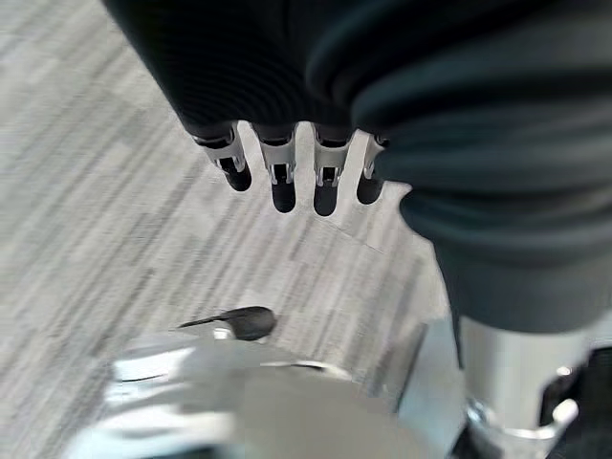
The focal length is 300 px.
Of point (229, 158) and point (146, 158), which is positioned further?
point (146, 158)

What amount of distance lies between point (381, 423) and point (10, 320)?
60.8 centimetres

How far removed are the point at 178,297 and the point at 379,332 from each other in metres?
0.421

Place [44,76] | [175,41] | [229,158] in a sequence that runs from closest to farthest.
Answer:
[175,41]
[229,158]
[44,76]

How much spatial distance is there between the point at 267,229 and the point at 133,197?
25.4cm

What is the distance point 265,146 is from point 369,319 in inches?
22.88

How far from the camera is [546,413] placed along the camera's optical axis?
0.070 meters

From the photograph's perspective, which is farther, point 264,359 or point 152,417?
point 264,359

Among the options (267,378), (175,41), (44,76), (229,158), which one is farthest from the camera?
(44,76)

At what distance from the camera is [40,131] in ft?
1.743

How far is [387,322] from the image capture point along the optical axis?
0.673 m

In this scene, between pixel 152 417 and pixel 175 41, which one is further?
pixel 152 417

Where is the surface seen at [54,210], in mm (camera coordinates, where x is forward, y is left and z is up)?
(519, 447, 64)

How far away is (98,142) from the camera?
0.556 metres

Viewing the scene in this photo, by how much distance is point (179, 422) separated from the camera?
5.61 inches

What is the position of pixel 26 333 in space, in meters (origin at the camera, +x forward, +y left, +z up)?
(0.479, 0.461, -0.138)

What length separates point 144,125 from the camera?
58.6 cm

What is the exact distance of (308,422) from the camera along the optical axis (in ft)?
0.474

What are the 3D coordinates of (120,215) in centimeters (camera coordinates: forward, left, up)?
(54.8, 35.0, 5.8)

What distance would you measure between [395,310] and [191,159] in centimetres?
54.5

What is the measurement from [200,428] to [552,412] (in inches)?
5.31

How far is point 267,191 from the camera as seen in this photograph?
0.636 m

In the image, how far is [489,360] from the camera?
0.073m
